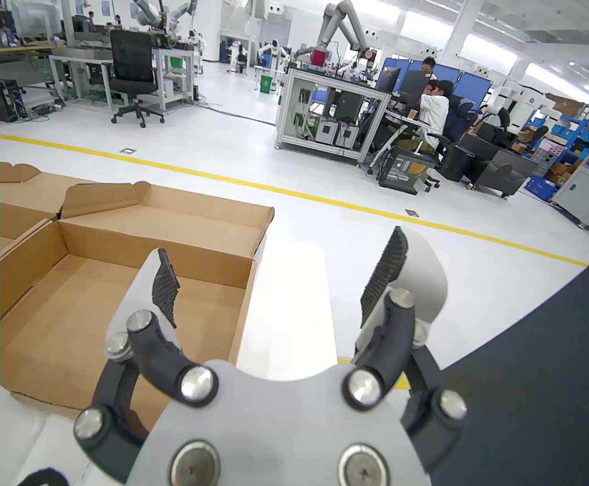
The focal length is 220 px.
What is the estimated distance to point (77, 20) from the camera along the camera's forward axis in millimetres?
2835

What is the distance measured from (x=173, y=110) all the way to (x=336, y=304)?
3.636 metres

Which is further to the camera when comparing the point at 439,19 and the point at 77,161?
the point at 439,19

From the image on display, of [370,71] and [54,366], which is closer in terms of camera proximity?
[54,366]

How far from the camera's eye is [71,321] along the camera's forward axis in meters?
0.276

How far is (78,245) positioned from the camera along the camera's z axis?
13.45 inches

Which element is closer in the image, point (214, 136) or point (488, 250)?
point (488, 250)

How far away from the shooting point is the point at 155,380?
63mm

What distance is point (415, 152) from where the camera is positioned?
258.7 centimetres

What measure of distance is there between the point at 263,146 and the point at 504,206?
12.377 ft

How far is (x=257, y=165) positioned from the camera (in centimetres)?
240.1

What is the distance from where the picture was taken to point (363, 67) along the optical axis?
2.978 m

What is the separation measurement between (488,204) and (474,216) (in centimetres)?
85.1

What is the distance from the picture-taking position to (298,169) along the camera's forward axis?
250.6 centimetres

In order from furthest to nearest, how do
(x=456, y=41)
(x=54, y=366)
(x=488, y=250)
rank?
(x=456, y=41), (x=488, y=250), (x=54, y=366)

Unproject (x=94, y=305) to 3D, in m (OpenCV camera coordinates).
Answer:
(-0.258, 0.095, 0.298)

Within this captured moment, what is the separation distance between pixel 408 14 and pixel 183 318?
7.499m

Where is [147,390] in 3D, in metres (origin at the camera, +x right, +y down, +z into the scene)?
(-0.148, 0.170, 0.238)

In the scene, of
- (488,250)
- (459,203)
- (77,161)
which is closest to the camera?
(77,161)

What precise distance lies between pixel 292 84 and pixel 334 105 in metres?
0.843

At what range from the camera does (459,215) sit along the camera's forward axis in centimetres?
250.9

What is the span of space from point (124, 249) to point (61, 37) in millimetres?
4726

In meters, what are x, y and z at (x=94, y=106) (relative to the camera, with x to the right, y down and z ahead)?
(-2.527, -1.756, 2.855)
